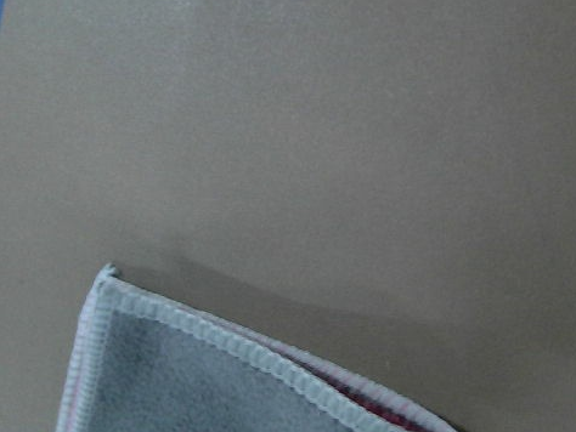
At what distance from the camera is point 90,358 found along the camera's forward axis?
0.184 meters

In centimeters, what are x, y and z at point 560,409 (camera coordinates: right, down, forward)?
(7.2, 5.1, 14.3)

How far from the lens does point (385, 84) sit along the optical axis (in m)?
0.154

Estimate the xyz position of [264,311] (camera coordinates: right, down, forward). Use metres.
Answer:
(-0.007, 0.029, 0.170)

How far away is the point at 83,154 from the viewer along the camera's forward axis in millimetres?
190

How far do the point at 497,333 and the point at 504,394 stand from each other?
1.7cm

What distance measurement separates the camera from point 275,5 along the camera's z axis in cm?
16.4

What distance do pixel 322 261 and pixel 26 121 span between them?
0.376ft

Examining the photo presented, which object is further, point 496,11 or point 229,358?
point 229,358

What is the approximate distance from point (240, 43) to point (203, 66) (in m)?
0.013

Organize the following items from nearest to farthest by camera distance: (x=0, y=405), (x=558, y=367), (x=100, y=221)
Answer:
(x=558, y=367)
(x=100, y=221)
(x=0, y=405)

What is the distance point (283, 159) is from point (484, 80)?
0.059 metres

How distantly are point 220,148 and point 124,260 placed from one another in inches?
1.99

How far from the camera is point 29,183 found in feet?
0.649

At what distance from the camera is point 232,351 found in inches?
6.53

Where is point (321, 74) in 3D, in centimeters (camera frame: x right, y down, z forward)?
(1.0, -4.0, 16.0)

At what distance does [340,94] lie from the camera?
15.9cm

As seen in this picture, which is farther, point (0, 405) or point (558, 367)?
point (0, 405)

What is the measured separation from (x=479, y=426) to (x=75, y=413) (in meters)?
0.130

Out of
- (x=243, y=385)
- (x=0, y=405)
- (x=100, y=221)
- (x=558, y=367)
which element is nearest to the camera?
(x=558, y=367)

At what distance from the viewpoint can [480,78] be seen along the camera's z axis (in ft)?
0.478

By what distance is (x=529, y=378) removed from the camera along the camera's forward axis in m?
0.145

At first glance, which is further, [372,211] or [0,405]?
[0,405]
